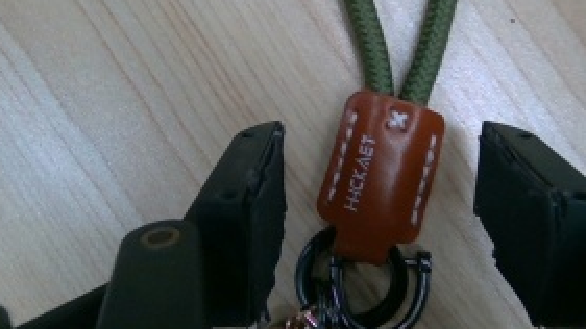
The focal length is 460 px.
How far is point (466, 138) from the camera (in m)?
0.117
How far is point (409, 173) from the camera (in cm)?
10.6
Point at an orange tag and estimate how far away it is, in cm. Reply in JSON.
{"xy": [388, 142], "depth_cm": 10.5}
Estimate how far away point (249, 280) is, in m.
0.072
